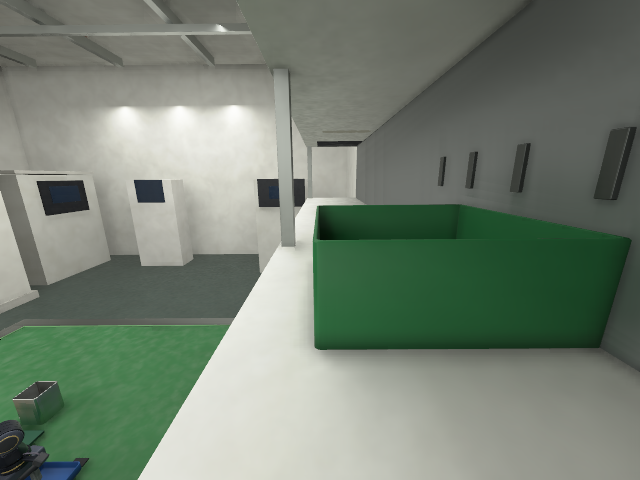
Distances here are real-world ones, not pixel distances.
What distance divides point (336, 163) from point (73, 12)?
4640 mm

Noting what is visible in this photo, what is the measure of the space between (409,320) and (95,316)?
4554 mm

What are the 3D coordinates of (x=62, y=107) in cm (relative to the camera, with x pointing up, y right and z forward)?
(284.5, -552.9, 544.6)

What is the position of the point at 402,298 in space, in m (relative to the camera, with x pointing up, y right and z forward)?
(-0.086, 0.122, 0.374)

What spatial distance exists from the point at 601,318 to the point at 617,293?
43 mm

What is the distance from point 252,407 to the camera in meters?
0.298

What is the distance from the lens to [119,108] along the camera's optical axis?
17.879 feet

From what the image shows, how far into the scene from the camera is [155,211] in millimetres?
5161

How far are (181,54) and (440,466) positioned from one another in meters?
6.506

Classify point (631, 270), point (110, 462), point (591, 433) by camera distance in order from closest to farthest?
point (591, 433)
point (631, 270)
point (110, 462)

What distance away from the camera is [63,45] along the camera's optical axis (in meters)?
4.448

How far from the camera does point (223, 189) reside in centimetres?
586.2

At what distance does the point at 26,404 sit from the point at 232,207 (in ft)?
17.151

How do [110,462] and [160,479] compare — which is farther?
[110,462]

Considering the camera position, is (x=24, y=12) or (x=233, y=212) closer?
(x=24, y=12)

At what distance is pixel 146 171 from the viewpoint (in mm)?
5767

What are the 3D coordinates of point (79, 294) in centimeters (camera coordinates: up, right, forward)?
(-88.9, -392.4, 413.9)

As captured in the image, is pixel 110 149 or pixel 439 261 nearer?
pixel 439 261

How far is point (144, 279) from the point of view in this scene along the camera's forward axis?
472.7cm

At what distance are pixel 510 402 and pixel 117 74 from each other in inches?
299.85

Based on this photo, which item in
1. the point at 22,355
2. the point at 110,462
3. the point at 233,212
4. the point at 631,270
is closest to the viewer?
the point at 631,270

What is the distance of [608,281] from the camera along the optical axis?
367 mm

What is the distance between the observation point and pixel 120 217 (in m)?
6.025
